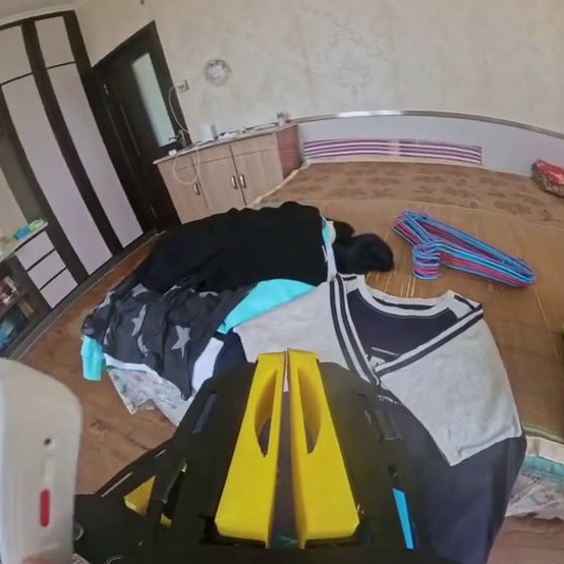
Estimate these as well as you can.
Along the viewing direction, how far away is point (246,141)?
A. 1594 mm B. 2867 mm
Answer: B. 2867 mm
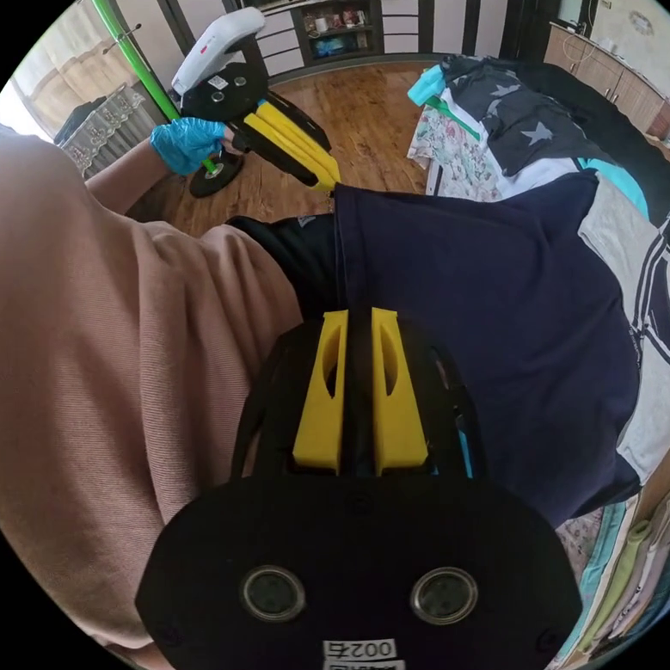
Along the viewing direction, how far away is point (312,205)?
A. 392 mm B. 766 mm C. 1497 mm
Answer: C. 1497 mm
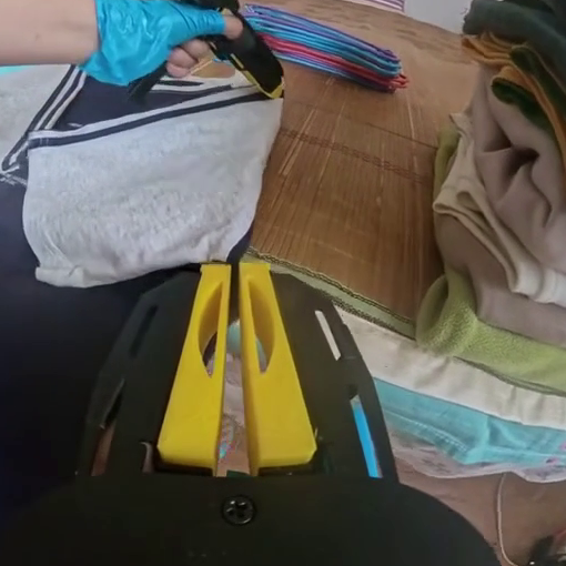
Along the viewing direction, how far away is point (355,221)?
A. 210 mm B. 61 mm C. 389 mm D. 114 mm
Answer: C. 389 mm
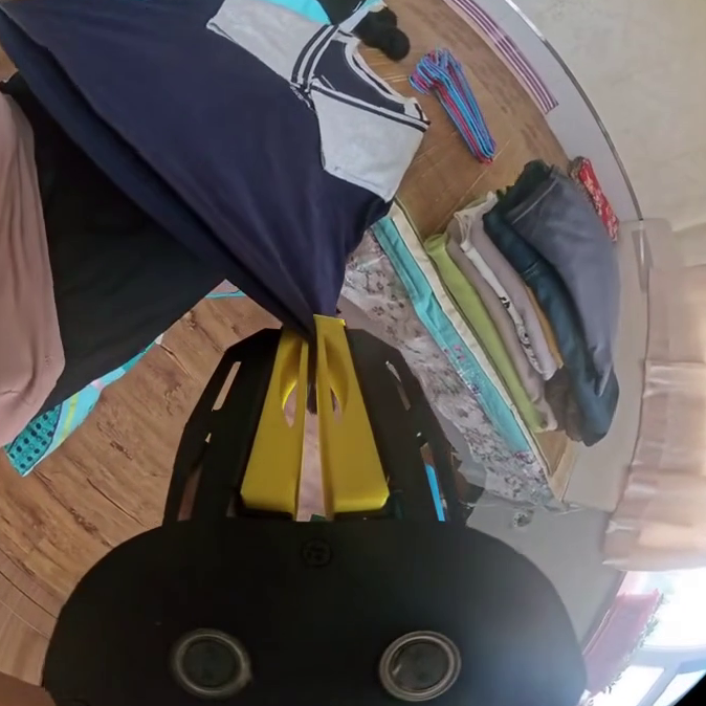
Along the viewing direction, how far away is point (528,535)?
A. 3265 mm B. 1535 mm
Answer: B. 1535 mm
